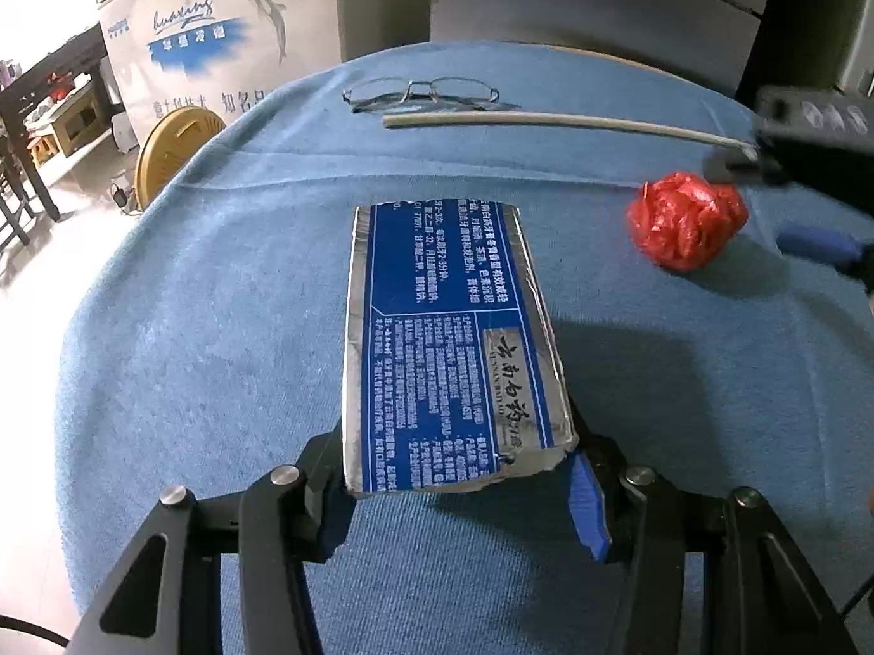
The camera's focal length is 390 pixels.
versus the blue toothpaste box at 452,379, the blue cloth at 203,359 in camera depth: farther
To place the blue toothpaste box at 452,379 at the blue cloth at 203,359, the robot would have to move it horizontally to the left in the image.
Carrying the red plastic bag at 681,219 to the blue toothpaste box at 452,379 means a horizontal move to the left in the frame.
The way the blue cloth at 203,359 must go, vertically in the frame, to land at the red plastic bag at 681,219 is up.
